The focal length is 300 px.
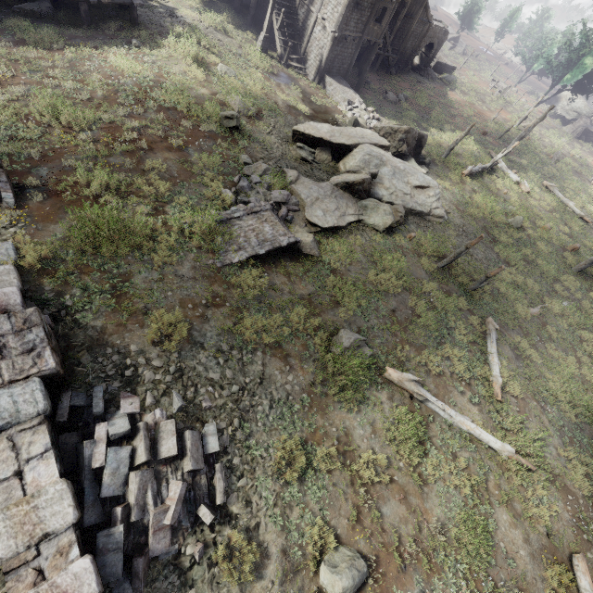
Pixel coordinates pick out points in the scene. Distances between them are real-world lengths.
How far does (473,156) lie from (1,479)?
34411 millimetres

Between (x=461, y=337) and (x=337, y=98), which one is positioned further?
(x=337, y=98)

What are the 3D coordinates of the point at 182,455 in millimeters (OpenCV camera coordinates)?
(-2227, 3117, 5816)

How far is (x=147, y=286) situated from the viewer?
778 cm

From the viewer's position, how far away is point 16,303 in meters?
5.43

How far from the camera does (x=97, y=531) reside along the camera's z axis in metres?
4.60

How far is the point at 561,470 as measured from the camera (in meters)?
8.91

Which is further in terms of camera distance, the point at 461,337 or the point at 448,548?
the point at 461,337

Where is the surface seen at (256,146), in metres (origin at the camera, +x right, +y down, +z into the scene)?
(-1.98, -7.34, 14.54)

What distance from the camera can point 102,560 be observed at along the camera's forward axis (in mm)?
4523

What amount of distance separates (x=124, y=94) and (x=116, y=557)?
15383 millimetres

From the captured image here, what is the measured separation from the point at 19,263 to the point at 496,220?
24941 millimetres

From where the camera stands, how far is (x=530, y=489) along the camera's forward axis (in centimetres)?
813

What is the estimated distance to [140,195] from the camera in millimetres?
9500

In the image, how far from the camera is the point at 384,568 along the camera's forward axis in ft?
20.9

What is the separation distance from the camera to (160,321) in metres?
7.37

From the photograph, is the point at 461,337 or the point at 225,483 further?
the point at 461,337

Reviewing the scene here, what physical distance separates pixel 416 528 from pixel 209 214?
32.6 ft

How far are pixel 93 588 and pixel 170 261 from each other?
6718 mm

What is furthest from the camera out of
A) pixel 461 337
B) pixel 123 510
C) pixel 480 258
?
pixel 480 258

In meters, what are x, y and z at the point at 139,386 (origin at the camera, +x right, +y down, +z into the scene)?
(-3.32, 1.91, 6.26)

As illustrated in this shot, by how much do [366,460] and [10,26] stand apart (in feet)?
76.6

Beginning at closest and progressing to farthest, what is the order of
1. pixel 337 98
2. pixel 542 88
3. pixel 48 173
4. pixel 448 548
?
1. pixel 448 548
2. pixel 48 173
3. pixel 337 98
4. pixel 542 88
